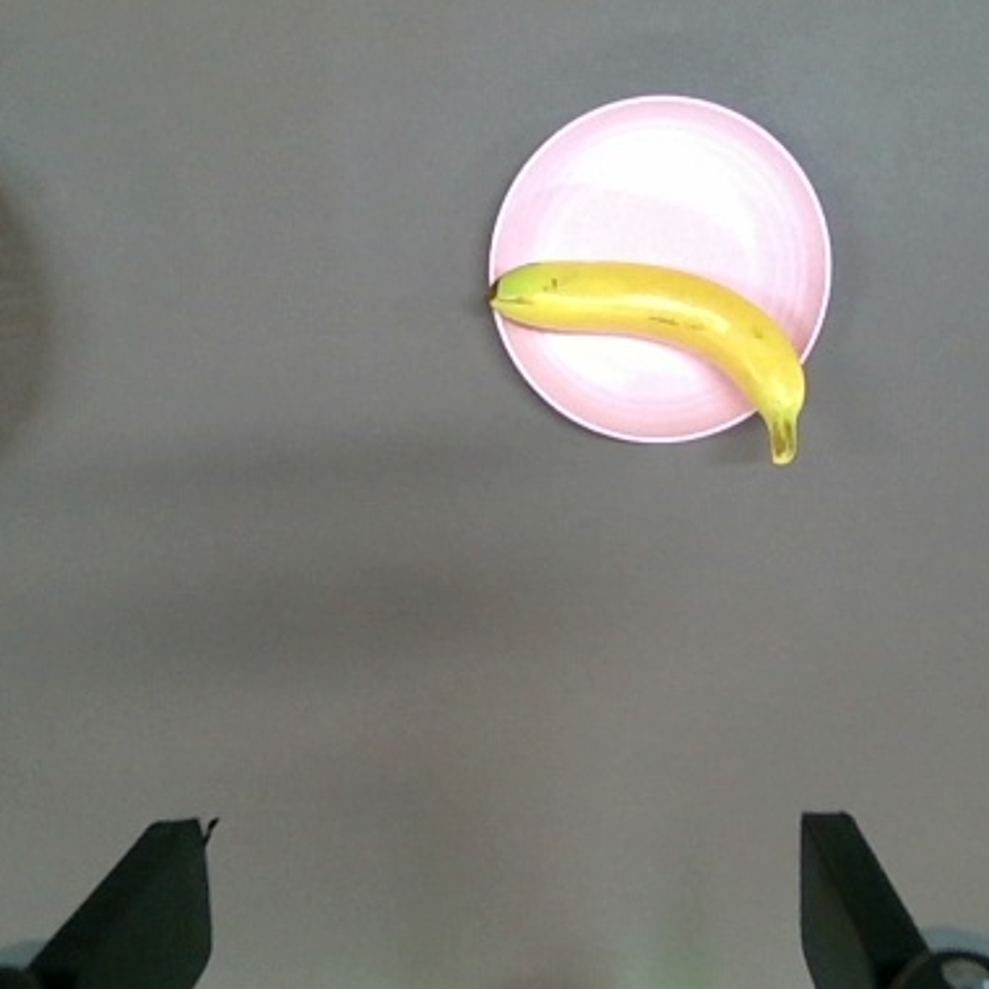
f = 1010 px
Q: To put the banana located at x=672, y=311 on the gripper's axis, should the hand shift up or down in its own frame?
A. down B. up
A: B
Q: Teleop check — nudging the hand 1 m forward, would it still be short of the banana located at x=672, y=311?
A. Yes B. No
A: B
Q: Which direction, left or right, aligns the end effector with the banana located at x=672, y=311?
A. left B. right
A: B
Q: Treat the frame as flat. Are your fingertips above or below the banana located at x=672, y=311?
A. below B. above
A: A
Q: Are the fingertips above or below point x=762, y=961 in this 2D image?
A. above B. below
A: A
